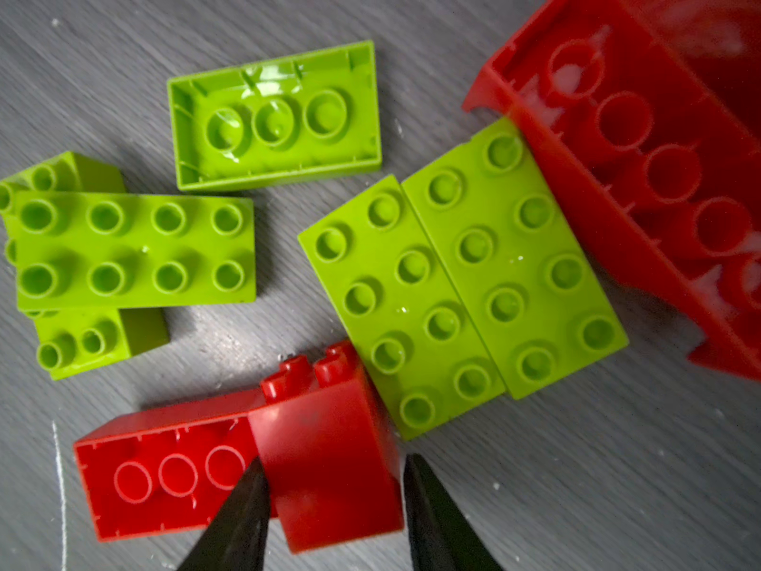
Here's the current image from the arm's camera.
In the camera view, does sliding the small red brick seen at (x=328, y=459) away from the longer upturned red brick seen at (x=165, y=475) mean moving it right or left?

Right

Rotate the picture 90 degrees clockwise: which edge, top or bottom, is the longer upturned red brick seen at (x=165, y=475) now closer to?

Top

